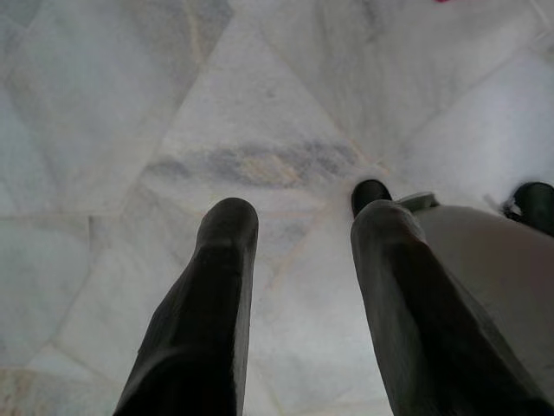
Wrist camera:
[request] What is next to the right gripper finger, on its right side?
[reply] A pale rounded object
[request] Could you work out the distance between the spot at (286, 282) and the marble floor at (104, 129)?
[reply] 45.0 cm
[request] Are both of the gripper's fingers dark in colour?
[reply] Yes, both fingers are dark.
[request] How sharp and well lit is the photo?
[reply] The photo is a little soft and grainy, with dim, even light.
